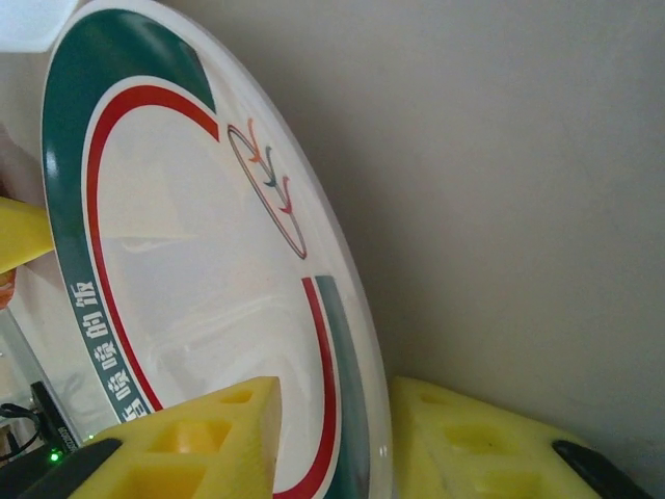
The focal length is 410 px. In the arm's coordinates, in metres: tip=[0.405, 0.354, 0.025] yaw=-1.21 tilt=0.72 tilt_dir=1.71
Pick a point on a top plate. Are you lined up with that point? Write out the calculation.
Top plate: pixel (211, 280)
Where the gripper would land if lowered vertically: (336, 395)
Error right in the picture ~ -0.053 m
Error up in the picture ~ 0.013 m
Picture right, in the arm's axes = (cos(yaw), sin(yaw)) = (cos(-1.21), sin(-1.21)) = (0.353, -0.936)
Picture up, in the arm's axes = (-sin(yaw), cos(yaw)) = (0.936, 0.353)
Move = error right * picture right + error up * picture up = -0.053 * (0.353, -0.936) + 0.013 * (0.936, 0.353) = (-0.007, 0.054) m
Goal = tip + move = (0.405, 0.354) + (-0.007, 0.054) = (0.398, 0.408) m
Distance to move = sqrt((-0.007)**2 + 0.054**2) = 0.054 m
Lined up (within 0.02 m)? 0.054 >= 0.02, so no
